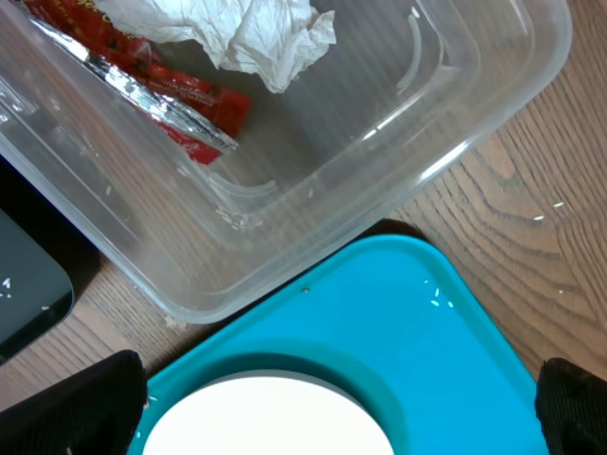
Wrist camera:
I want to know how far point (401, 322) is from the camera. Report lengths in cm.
28.1 cm
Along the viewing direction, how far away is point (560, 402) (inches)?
3.2 in
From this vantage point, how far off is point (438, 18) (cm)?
22.3 cm
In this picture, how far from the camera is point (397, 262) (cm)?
26.7 cm
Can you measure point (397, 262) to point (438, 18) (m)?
0.148 m
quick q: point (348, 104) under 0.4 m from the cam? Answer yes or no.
yes
